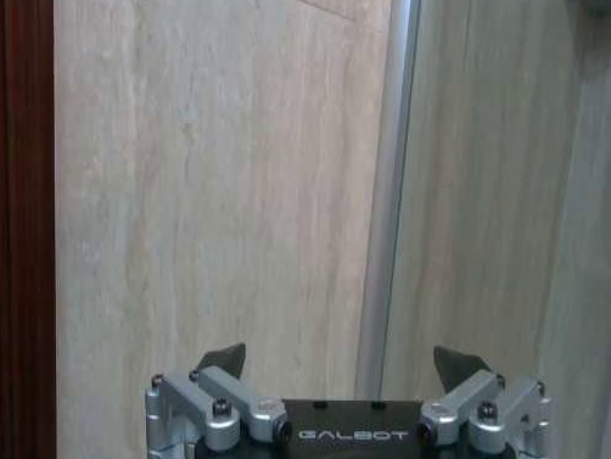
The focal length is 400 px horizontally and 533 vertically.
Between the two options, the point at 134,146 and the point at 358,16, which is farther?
the point at 358,16

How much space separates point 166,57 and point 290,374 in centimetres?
41.3

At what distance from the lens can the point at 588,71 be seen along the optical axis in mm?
484

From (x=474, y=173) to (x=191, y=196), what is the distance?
41.8cm

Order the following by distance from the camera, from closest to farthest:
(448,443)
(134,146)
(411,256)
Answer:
(448,443), (134,146), (411,256)

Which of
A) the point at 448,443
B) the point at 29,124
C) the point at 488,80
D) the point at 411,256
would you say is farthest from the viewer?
the point at 411,256

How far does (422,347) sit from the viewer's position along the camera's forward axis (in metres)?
0.670

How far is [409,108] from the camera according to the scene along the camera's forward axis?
0.693m

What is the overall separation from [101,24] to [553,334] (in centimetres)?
62.8

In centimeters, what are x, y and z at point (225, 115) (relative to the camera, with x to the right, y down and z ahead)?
(-11.0, -11.9, 55.5)

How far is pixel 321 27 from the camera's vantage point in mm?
623

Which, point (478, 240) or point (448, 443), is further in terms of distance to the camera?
point (478, 240)

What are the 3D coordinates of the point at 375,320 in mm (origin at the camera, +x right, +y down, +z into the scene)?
(129, 126, 730)

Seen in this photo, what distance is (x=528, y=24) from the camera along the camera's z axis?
54.1 centimetres

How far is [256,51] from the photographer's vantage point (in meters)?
0.567

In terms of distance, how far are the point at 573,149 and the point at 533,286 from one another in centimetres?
14.5

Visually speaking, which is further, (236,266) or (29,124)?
(236,266)

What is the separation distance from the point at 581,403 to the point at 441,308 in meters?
0.211

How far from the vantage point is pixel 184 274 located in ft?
1.816

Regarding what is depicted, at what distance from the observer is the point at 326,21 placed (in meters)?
0.626

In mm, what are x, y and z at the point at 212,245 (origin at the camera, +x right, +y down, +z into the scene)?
(-131, 17, 569)

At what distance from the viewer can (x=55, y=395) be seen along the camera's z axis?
1.557 ft

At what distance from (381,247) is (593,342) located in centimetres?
33.5
